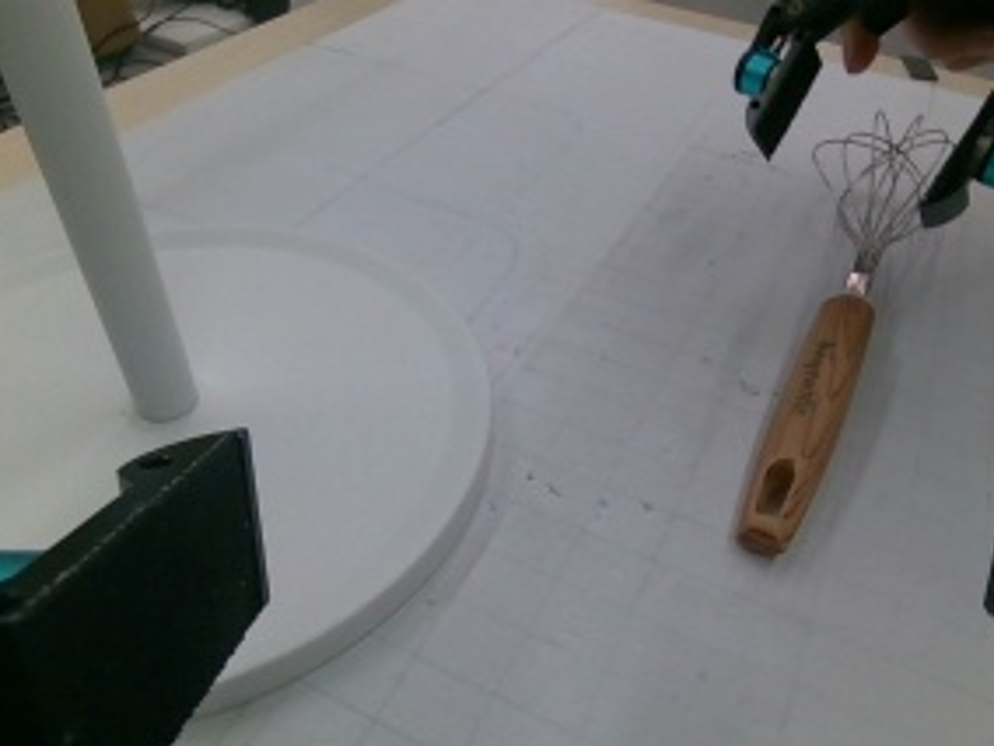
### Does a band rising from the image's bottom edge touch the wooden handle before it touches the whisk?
yes

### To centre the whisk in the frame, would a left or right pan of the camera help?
right

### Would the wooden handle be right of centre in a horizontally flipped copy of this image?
no

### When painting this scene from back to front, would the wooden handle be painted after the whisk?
yes

